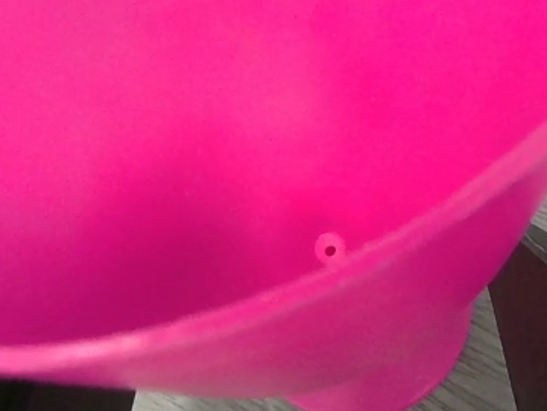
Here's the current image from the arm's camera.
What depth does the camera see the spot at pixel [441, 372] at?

17.5 centimeters

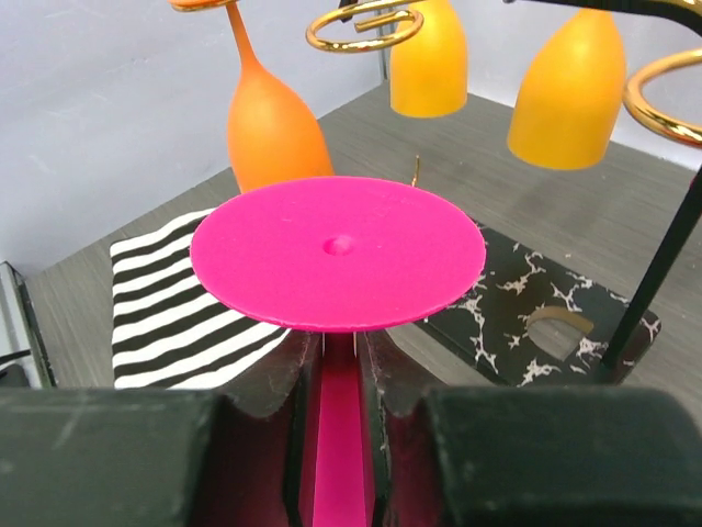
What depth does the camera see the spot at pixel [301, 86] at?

73.3 centimeters

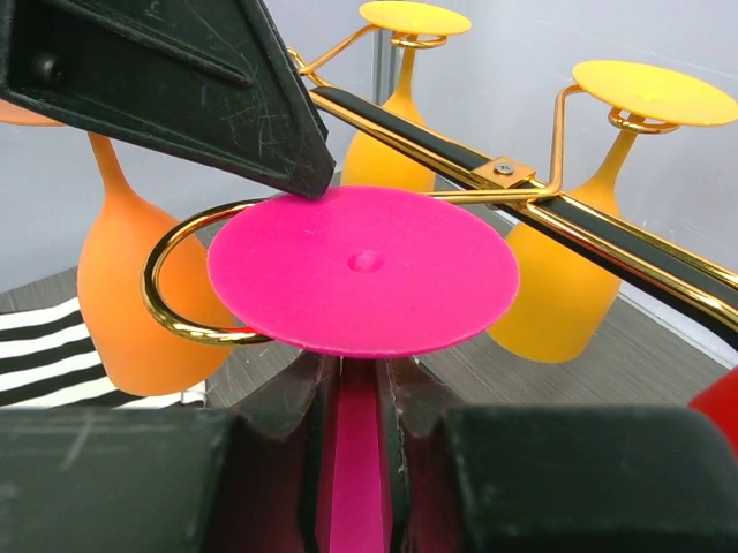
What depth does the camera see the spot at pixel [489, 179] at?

15.8 centimeters

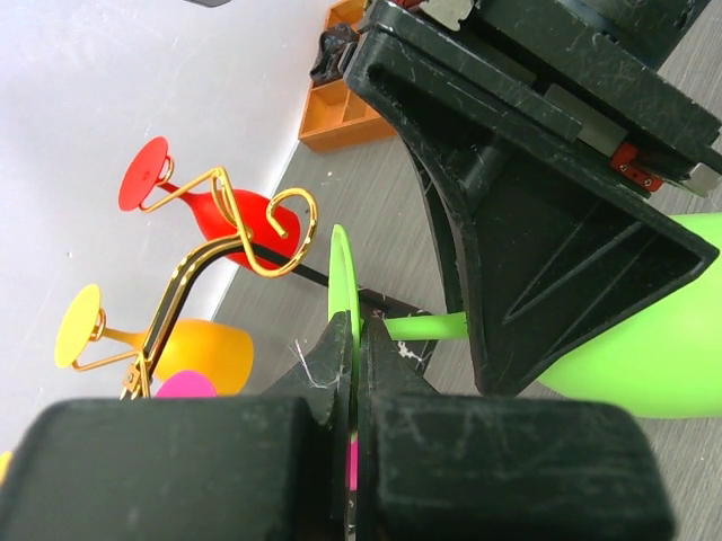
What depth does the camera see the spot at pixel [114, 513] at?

2.9 centimeters

